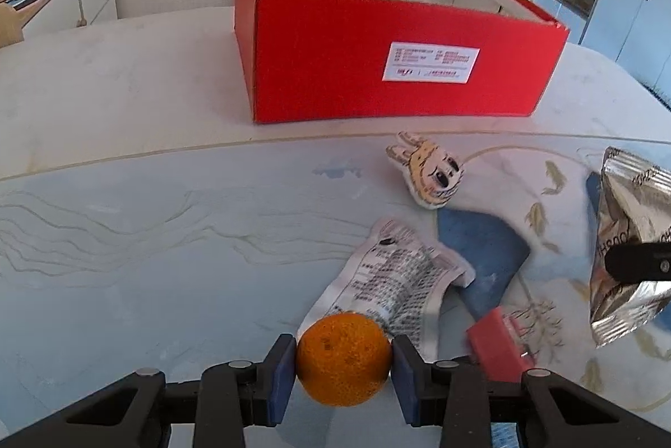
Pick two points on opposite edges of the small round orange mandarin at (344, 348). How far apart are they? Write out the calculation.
True size ≈ 3.3 cm
Endpoints: (344, 312), (344, 406)
Apparent size = 406 − 312 = 94 px
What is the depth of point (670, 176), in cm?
18.5
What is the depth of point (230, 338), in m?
0.206
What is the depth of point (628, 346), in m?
0.227
